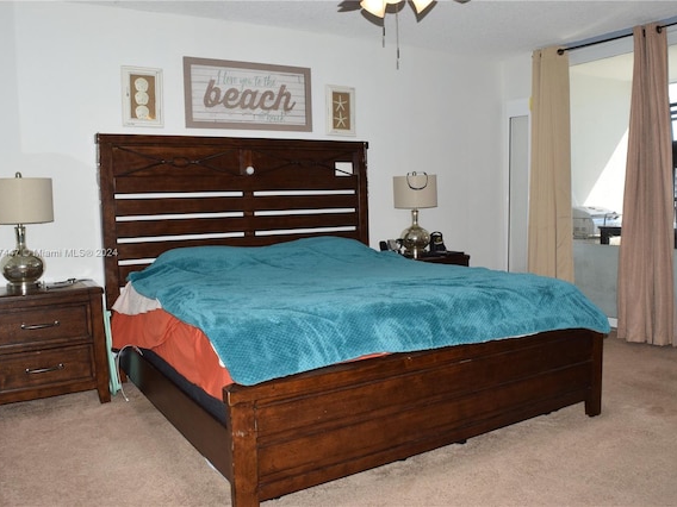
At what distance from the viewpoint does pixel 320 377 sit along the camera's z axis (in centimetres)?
217

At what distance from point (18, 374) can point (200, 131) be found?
1.91 meters

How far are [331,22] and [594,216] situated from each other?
263 cm

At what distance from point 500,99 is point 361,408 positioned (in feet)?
13.5

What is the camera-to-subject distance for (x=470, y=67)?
5.36m

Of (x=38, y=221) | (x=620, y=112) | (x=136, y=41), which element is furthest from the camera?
(x=620, y=112)

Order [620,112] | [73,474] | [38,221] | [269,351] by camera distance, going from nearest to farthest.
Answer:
1. [269,351]
2. [73,474]
3. [38,221]
4. [620,112]

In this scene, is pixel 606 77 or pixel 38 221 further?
pixel 606 77

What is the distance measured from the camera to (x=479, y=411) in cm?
259

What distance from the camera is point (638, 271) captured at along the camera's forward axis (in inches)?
174

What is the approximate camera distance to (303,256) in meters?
4.00

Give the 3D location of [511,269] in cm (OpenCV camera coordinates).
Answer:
(163, 15, 570)

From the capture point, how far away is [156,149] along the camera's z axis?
3991 mm

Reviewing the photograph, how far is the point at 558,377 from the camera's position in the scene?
284 centimetres

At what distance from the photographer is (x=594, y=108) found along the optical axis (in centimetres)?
496

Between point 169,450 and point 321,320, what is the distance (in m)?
1.03

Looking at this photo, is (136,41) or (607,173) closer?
(136,41)

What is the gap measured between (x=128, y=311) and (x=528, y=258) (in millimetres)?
3337

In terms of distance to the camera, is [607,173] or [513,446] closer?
[513,446]

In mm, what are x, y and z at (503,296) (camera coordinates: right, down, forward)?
(741, 195, 2719)

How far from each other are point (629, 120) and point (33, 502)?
4.36 m

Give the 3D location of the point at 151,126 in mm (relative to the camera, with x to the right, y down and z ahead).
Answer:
(-1224, -834, 4011)

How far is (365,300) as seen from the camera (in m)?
2.49
